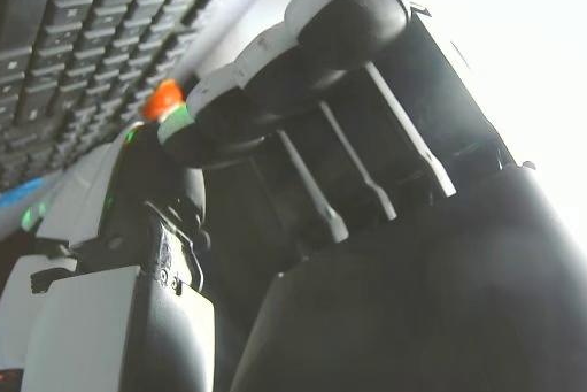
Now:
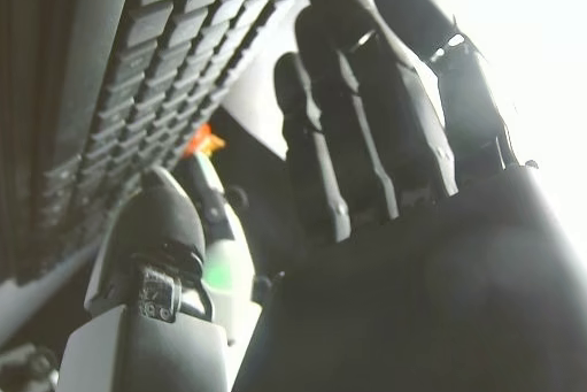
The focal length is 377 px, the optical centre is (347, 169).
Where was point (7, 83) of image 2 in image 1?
out of view
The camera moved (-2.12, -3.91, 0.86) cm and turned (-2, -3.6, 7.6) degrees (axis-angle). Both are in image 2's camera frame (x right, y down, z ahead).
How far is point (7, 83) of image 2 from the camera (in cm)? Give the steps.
Match in image 1: out of view, so can't triangulate
Estimated depth ~ 11.0 cm
